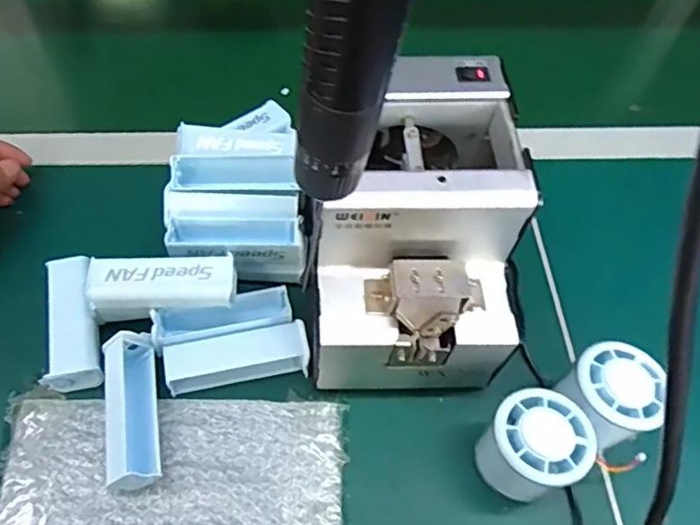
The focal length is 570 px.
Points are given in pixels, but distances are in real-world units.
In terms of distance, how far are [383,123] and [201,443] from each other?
0.25m

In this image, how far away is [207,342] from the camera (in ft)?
1.31

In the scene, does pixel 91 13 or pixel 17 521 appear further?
pixel 91 13

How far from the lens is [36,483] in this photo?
0.35 meters

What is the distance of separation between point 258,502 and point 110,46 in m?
1.04

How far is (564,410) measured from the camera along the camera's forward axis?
0.35 meters

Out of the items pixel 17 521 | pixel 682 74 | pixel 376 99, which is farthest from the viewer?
pixel 682 74

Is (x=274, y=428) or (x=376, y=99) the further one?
(x=274, y=428)

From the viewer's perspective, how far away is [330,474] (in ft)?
1.22

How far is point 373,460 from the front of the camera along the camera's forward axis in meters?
0.38

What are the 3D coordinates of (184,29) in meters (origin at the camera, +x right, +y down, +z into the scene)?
(-0.331, -0.456, 1.127)

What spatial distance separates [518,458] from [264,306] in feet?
0.67

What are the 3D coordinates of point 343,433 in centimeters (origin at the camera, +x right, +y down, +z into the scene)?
(-0.5, 12.0, 38.8)

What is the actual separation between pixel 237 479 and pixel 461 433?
0.519 ft

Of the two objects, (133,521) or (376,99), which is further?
(133,521)

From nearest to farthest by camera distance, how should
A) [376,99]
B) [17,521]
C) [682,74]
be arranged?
[376,99], [17,521], [682,74]

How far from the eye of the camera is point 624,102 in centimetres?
107.4

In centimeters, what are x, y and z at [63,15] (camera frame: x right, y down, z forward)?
(-51.3, -43.9, 100.0)

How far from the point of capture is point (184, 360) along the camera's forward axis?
1.274ft

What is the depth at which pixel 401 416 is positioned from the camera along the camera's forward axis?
0.40 meters

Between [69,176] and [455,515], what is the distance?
430 millimetres

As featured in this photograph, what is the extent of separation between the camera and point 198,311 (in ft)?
1.37

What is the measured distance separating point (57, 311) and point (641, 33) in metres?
1.00
